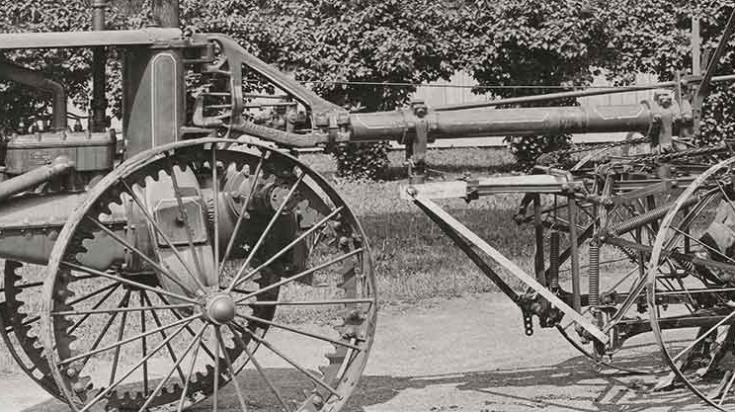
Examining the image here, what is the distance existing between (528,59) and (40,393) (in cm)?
1257

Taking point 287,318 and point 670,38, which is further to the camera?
point 670,38

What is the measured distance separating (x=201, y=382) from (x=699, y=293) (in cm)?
290

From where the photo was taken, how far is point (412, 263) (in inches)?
490

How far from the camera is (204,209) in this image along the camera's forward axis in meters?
6.79

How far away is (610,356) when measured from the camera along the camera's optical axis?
7475mm

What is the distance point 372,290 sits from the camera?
6827 millimetres

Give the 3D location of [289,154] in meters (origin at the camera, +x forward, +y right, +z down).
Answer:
(6.72, -0.35, -0.23)

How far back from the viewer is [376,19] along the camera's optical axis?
1973 centimetres

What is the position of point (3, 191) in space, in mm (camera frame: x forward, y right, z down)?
(6777, -1650, -68)

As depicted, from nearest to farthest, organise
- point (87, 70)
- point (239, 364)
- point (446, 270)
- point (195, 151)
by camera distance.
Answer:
point (195, 151), point (239, 364), point (446, 270), point (87, 70)

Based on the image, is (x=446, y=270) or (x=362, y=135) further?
(x=446, y=270)

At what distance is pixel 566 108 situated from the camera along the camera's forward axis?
25.3 feet

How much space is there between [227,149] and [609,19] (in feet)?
46.1

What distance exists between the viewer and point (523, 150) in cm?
2002

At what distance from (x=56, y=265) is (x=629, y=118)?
3.15 meters

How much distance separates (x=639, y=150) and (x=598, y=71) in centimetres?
1116

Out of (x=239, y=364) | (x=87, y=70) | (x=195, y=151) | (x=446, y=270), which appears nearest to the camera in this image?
(x=195, y=151)

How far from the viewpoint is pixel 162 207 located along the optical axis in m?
6.88

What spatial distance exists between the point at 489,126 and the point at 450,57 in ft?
41.4

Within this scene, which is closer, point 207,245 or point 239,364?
point 207,245

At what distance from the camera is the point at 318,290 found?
1185cm

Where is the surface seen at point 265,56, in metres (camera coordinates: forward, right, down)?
(20.14, -1.39, -2.03)
